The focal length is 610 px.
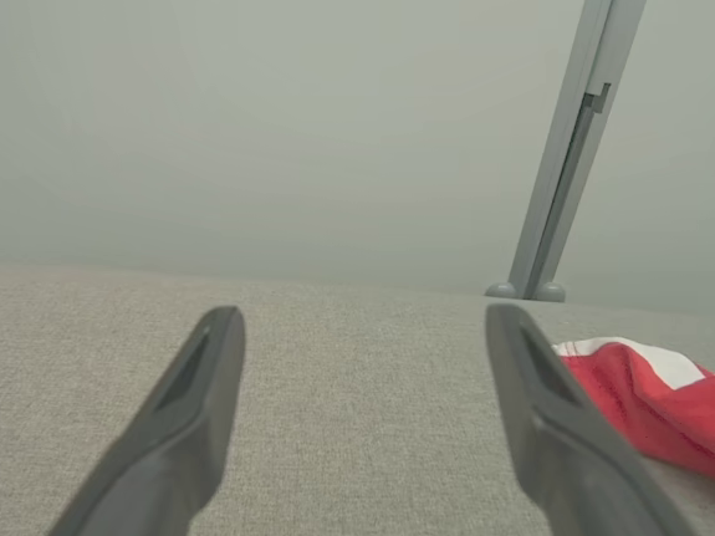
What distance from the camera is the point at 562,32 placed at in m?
0.659

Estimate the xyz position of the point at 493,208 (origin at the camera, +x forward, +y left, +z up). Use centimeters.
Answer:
(75.6, -16.7, 7.2)

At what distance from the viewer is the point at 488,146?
0.718m

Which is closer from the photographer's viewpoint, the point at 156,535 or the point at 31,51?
the point at 156,535

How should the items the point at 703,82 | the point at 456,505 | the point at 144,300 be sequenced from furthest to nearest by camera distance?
1. the point at 703,82
2. the point at 144,300
3. the point at 456,505

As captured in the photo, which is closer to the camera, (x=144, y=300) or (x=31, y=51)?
(x=144, y=300)

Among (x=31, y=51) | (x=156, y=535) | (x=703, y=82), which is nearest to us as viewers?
(x=156, y=535)

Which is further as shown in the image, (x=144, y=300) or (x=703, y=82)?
(x=703, y=82)

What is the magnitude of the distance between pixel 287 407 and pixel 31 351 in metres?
0.149

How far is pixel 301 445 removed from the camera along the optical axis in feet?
0.992

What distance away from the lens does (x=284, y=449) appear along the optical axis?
0.298m

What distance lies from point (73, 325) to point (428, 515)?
238 mm

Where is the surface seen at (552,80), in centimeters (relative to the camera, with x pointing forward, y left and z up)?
(68.4, -22.1, 21.1)

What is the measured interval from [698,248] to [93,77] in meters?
0.773

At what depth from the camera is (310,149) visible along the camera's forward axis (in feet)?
2.314

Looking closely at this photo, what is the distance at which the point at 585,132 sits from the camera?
72.5 cm

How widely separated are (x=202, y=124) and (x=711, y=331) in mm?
538

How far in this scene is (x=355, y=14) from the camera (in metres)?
0.637

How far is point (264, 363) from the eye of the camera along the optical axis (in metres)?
0.360

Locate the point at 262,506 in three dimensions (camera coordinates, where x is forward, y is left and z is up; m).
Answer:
(0.267, 0.040, -0.101)

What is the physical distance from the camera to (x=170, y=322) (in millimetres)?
390

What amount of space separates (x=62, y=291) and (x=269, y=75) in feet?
1.141

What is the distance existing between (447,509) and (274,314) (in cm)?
18.6
